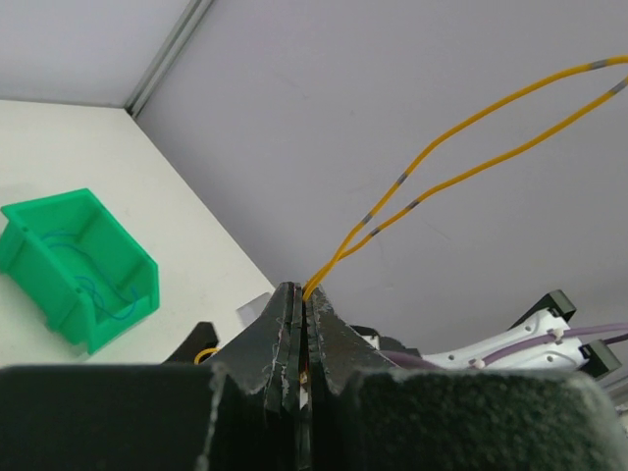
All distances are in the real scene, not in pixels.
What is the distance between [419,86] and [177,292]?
0.523m

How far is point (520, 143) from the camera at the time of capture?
69.3 cm

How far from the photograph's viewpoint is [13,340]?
1.457ft

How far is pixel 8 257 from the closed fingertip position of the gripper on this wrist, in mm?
470

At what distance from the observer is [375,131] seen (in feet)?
2.520

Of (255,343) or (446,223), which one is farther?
(446,223)

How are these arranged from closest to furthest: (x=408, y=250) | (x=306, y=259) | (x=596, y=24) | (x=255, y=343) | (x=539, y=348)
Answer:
(x=255, y=343) < (x=539, y=348) < (x=596, y=24) < (x=408, y=250) < (x=306, y=259)

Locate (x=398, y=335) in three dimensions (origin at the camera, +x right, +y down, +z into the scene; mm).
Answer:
(168, 197, 843)

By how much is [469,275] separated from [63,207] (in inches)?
25.48

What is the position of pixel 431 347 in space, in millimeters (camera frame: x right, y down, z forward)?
(228, 218, 825)

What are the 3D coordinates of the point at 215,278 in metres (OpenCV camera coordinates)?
(-0.171, 0.074, 0.738)

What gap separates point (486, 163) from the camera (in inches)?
28.18

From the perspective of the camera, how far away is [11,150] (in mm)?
612

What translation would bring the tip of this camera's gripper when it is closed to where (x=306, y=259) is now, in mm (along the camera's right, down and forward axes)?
(-12, 29, 719)

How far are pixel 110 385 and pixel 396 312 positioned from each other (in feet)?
2.729

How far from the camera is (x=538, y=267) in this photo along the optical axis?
28.44 inches

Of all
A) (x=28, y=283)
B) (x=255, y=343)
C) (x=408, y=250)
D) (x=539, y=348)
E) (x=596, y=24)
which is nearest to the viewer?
(x=255, y=343)

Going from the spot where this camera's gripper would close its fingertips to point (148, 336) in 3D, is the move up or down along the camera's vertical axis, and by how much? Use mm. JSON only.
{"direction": "down", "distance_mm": 115}

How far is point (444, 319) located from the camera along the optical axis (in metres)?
0.800

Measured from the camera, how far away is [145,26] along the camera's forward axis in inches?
30.52

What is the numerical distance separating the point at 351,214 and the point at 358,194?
4.0 centimetres

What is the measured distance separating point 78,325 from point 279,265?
469mm

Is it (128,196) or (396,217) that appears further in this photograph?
(396,217)

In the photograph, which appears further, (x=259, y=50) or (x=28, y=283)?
(x=259, y=50)

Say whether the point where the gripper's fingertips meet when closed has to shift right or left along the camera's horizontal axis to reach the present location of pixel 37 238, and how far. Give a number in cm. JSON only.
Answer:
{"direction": "left", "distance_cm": 29.5}

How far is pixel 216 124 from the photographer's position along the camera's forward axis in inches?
34.30

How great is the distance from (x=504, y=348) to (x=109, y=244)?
48.7 centimetres
